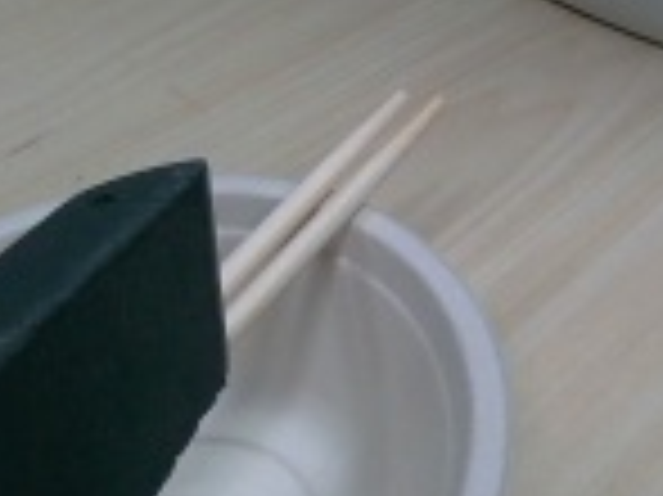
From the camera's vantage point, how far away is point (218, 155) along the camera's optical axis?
30.2cm

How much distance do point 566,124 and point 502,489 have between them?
0.156 m

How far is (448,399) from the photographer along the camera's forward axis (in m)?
0.182

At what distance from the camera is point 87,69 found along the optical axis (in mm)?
342

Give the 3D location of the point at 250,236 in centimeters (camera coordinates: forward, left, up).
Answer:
(20.2, 1.5, 0.3)

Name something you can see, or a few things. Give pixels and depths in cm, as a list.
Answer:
- bowl (367, 408): 21.1 cm

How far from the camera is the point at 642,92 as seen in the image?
29.6 cm

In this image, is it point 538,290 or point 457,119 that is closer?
point 538,290

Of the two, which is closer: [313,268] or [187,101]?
[313,268]

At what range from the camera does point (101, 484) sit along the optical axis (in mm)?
81

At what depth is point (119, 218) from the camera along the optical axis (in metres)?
0.087

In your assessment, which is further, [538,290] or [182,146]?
[182,146]

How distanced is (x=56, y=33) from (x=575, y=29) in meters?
0.179

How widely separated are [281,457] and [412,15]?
177 millimetres

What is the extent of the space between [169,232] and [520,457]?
14.4 cm

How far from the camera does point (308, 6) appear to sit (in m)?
0.355

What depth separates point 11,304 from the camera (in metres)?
0.075

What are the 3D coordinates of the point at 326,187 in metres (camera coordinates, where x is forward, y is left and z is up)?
(0.216, 0.000, 0.013)
